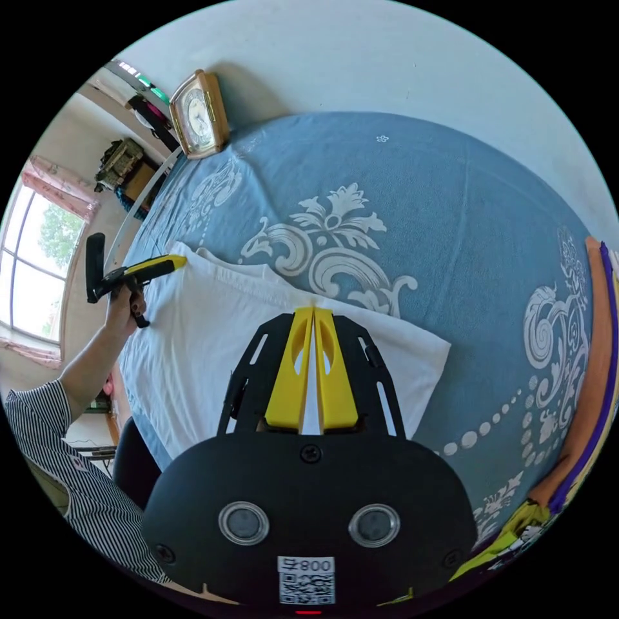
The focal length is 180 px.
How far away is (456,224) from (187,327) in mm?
488

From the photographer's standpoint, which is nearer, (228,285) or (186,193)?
(228,285)

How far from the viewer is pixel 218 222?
355 mm

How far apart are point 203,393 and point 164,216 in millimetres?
758

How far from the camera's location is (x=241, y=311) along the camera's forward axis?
27.1 centimetres

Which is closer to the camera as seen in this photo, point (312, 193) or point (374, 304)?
point (374, 304)

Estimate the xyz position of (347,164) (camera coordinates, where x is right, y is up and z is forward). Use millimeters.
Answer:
(65, 269, 256)

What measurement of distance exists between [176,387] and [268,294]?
0.275 meters

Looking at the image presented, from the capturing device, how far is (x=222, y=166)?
0.440 m

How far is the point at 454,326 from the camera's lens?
0.545 ft

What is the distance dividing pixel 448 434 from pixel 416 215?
27.8cm

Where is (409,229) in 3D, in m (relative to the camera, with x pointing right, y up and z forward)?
(0.129, 0.111, 0.203)

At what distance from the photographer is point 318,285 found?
23.4cm

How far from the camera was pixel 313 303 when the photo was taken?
0.748 feet

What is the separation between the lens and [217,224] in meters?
0.355

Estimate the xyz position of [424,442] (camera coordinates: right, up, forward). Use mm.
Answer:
(124, -140, 145)

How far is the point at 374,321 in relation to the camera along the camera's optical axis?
0.200 metres

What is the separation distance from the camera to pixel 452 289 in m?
0.173

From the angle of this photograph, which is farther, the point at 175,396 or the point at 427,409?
the point at 175,396

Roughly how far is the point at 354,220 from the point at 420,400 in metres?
0.243

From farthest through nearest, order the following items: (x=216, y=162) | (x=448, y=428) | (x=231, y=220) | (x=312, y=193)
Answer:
(x=216, y=162)
(x=231, y=220)
(x=312, y=193)
(x=448, y=428)

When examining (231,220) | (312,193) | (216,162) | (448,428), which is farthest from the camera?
(216,162)

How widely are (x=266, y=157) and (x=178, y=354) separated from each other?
504 mm
